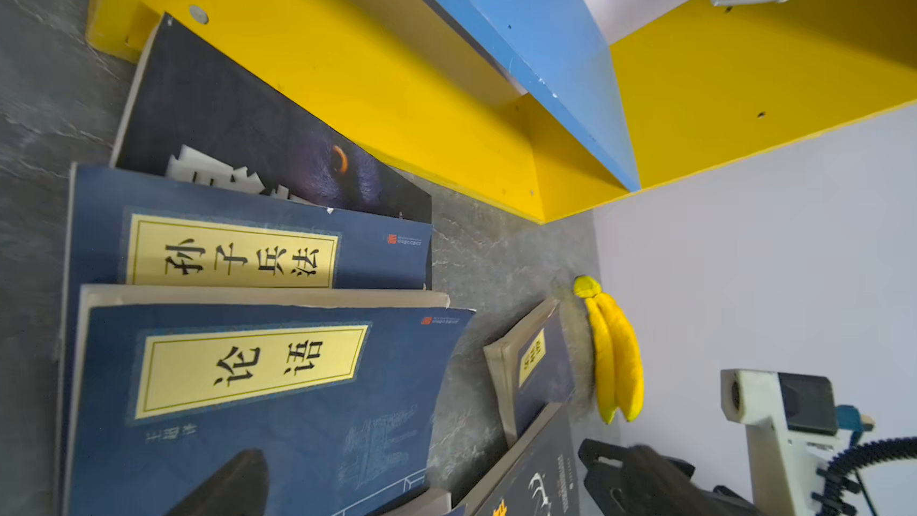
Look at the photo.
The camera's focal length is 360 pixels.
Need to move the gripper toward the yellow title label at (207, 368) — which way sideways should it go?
left
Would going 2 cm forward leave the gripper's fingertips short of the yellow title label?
yes
